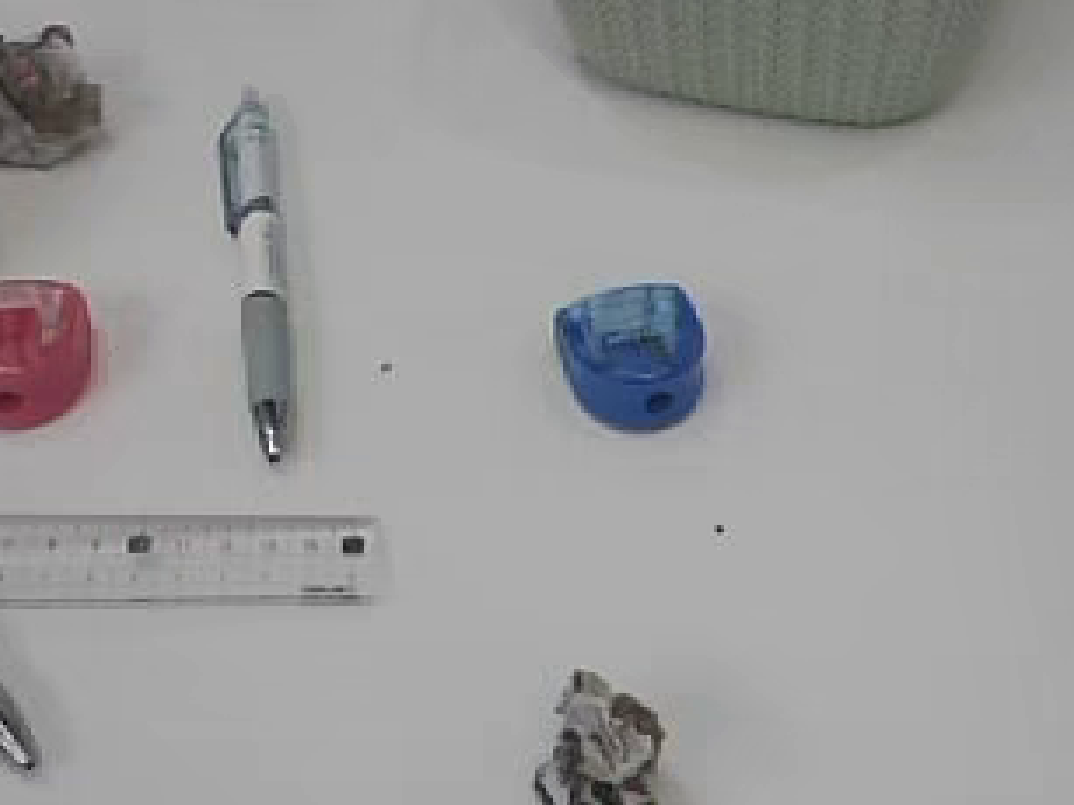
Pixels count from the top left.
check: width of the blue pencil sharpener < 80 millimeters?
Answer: yes
